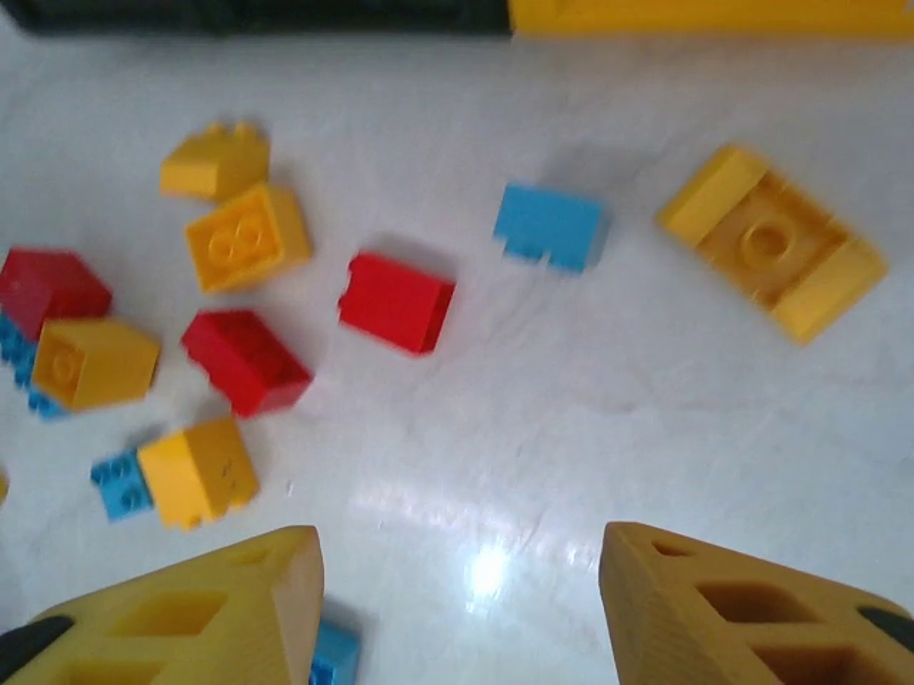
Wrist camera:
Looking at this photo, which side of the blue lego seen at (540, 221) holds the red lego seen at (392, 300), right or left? left
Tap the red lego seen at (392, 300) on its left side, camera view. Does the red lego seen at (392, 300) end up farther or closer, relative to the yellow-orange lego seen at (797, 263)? closer
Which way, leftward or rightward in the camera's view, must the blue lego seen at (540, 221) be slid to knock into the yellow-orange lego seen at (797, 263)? rightward
